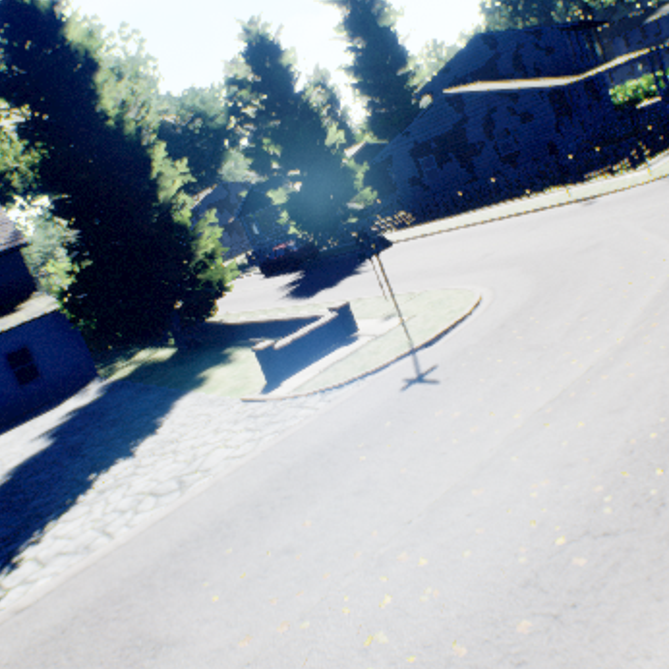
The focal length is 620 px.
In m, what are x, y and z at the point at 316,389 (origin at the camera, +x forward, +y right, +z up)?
(13.32, -0.40, -1.12)

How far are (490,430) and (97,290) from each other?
18176mm

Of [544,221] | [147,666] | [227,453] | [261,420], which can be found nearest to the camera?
[147,666]

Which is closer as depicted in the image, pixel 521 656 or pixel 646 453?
pixel 521 656

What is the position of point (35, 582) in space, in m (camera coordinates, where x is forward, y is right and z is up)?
(9.77, -4.57, -3.74)

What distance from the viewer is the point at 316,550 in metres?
7.71

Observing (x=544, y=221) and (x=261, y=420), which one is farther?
(x=544, y=221)

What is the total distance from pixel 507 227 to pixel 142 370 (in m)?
15.4

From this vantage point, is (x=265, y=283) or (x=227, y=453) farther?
(x=265, y=283)

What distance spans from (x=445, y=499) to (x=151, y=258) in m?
17.7

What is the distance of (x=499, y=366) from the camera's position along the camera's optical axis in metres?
10.9

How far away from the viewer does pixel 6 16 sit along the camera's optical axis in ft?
67.7

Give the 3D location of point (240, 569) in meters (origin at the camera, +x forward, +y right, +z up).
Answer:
(7.95, -1.17, -2.86)

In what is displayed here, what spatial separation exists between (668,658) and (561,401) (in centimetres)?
445

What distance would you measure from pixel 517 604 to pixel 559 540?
87cm

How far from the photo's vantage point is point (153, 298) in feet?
72.9

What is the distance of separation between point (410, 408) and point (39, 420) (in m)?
17.2

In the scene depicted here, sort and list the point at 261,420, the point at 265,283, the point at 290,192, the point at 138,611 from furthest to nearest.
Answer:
1. the point at 290,192
2. the point at 265,283
3. the point at 261,420
4. the point at 138,611

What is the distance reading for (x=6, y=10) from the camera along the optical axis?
2012cm

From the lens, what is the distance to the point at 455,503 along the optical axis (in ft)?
24.6

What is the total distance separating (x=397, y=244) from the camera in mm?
31350

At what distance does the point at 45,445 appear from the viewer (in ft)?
61.0

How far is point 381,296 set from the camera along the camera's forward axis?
1986cm
